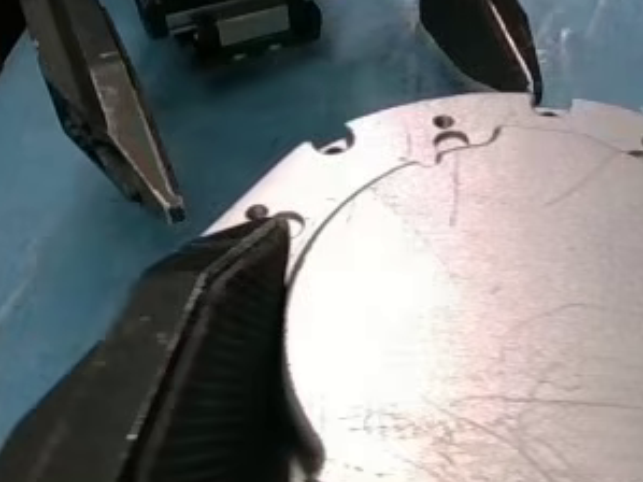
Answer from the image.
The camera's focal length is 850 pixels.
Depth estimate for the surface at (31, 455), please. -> approximately 67 mm
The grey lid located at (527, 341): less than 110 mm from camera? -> yes
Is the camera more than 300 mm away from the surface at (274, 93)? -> no
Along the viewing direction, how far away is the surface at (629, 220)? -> approximately 96 mm
